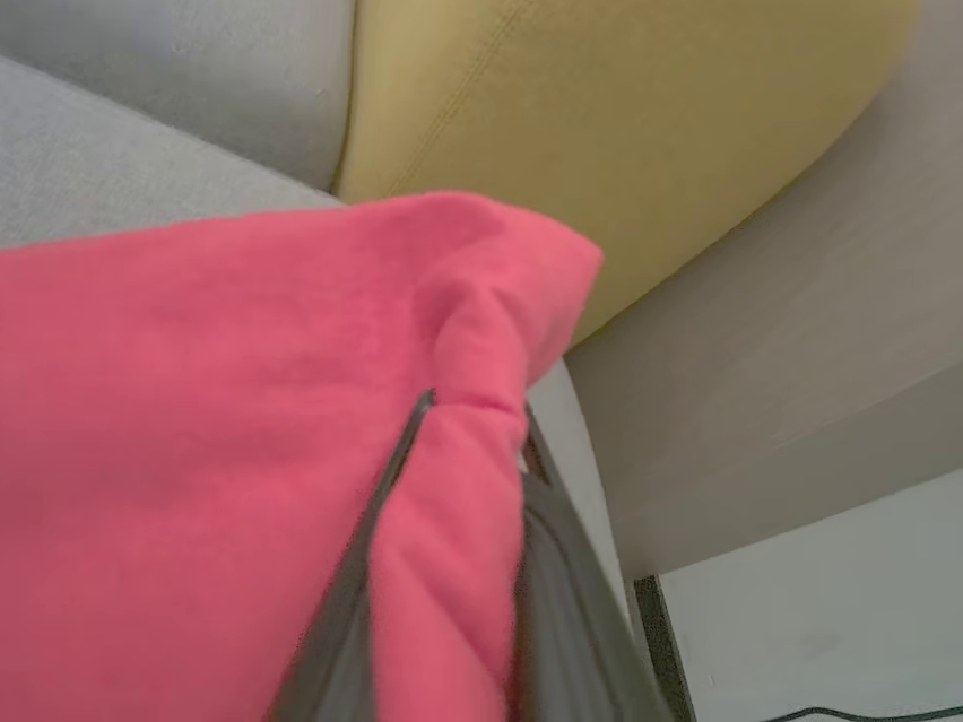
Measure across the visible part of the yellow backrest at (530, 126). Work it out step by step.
Actual size ≈ 40.1 cm
Endpoints: (348, 126), (848, 126)
Size in the image = 848 − 348 = 500 px
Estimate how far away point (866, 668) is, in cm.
59.6
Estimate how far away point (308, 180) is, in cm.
47.8
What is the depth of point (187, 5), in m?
0.408
